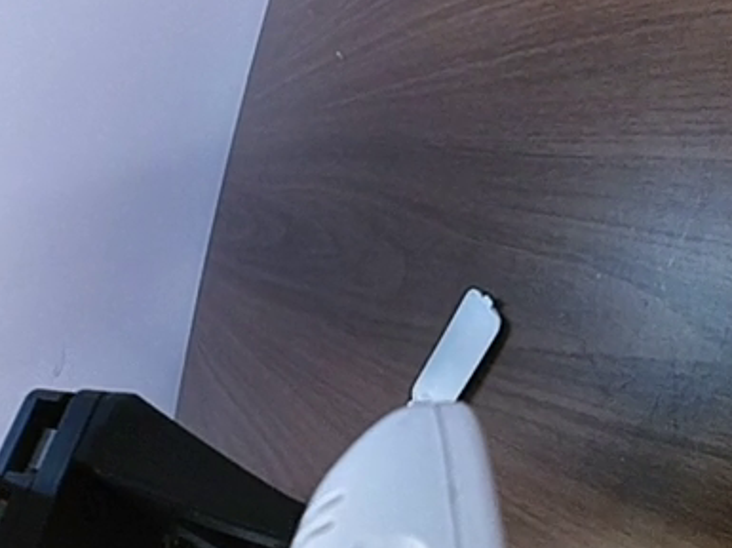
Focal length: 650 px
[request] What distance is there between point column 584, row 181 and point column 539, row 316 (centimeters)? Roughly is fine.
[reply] 5 centimeters
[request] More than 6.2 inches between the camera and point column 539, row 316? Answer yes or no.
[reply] yes
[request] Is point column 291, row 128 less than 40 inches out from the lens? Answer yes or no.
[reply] yes
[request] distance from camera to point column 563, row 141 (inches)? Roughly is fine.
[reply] 9 inches
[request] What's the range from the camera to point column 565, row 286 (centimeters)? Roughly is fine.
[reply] 22 centimeters
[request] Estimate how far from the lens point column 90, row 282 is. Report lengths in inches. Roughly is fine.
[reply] 28 inches
